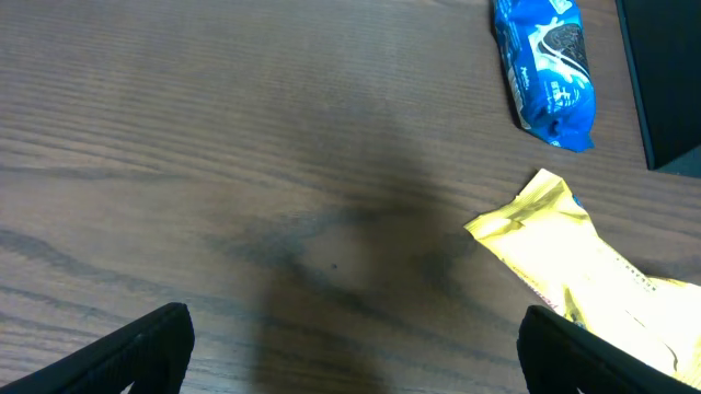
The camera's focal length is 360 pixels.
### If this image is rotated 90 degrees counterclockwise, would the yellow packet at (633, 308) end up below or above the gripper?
above

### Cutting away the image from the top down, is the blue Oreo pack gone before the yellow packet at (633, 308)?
yes

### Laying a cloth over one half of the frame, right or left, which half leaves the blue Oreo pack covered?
right

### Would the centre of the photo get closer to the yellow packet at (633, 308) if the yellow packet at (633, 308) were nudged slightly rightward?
no

